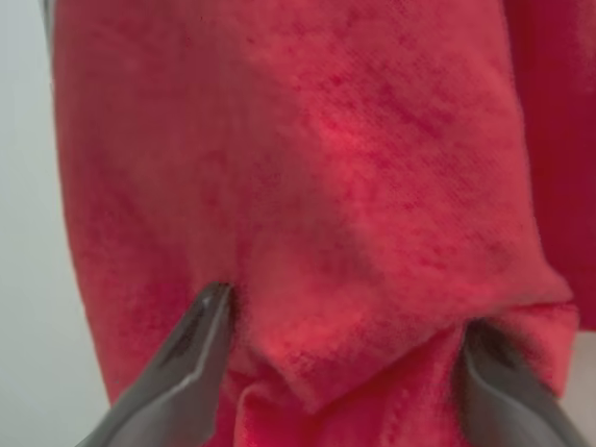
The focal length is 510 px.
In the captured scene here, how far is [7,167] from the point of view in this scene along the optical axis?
57.2 cm

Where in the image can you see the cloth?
(328, 145)

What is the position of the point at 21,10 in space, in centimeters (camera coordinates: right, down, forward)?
(-29.3, -22.5, 55.9)

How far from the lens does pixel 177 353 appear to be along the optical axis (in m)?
0.089

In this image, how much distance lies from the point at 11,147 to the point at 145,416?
1.927 ft

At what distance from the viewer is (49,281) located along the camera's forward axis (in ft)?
2.095

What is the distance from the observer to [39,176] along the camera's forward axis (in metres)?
0.606

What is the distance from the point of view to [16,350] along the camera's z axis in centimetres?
61.1

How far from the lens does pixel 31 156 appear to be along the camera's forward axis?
594 mm

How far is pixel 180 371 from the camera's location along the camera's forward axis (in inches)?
3.29

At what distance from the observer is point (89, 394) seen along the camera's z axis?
2.364 feet

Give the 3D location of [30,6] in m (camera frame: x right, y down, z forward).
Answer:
(-0.287, -0.233, 0.566)
